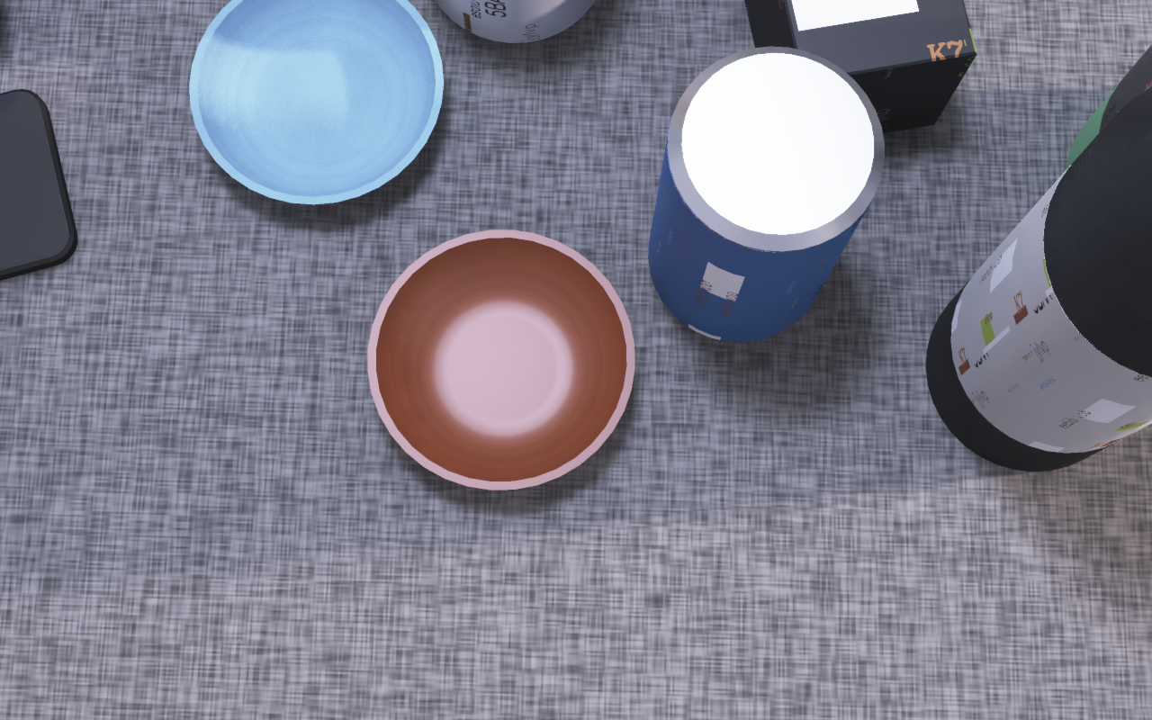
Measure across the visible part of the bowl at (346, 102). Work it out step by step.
True span ≈ 9.2 cm
Endpoints: (190, 102), (441, 102)
Span in pixels = 441 - 190 = 251 px
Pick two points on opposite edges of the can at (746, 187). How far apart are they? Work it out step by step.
True span ≈ 6.4 cm
Endpoints: (666, 142), (846, 244)
Span in pixels = sqrt((846 - 666)^2 + (244 - 142)^2) = 207 px
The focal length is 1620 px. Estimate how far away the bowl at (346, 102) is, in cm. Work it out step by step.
Depth = focal length * true span / span in pixels = 1620 * 9.2 / 251 = 59.4 cm
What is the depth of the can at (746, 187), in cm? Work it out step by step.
Depth = focal length * true span / span in pixels = 1620 * 6.4 / 207 = 50.1 cm
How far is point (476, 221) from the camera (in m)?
0.609
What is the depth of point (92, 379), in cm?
59.4
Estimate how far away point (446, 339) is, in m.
0.594
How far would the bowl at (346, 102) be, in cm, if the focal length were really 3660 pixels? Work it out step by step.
Depth = focal length * true span / span in pixels = 3660 * 9.2 / 251 = 134.2 cm
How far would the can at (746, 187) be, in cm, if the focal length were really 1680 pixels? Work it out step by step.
Depth = focal length * true span / span in pixels = 1680 * 6.4 / 207 = 51.9 cm
